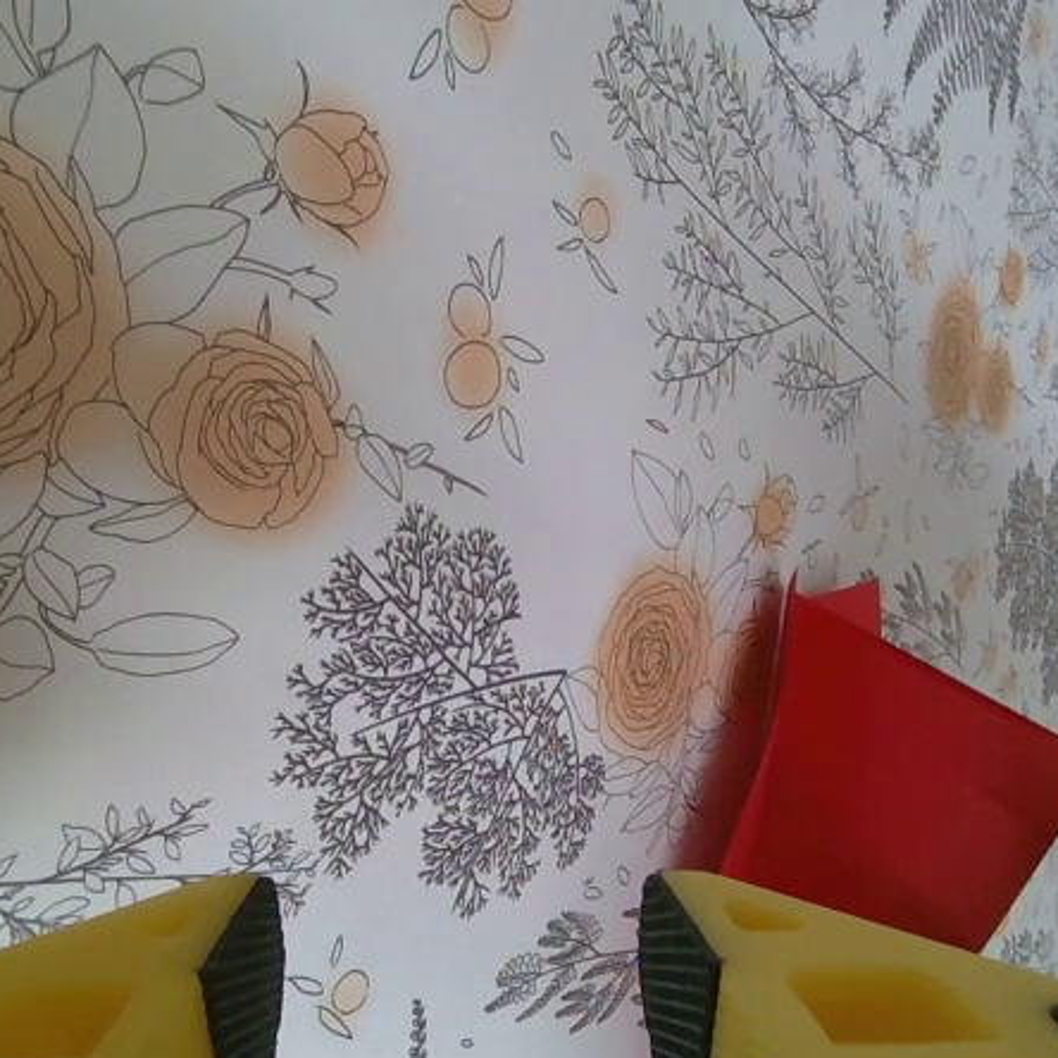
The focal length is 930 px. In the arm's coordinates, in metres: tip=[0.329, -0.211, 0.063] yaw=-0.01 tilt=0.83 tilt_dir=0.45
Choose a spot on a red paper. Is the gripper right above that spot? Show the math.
Red paper: pixel (909, 799)
Going straight down, the gripper lands at: (215, 794)
Error right in the picture: about 0.158 m
Error up in the picture: about -0.033 m
Picture right, in the arm's axes = (cos(yaw), sin(yaw)) = (cos(-0.01), sin(-0.01)) = (1.000, -0.010)
Picture up, in the arm's axes = (-sin(yaw), cos(yaw)) = (0.010, 1.000)
Move = error right * picture right + error up * picture up = 0.158 * (1.000, -0.010) + (-0.033) * (0.010, 1.000) = (0.158, -0.035) m
Target = tip + move = (0.329, -0.211) + (0.158, -0.035) = (0.487, -0.246) m
Distance to move = sqrt(0.158^2 + (-0.035)^2) = 0.162 m
Lined up (within 0.02 m)? 0.162 >= 0.02, so no
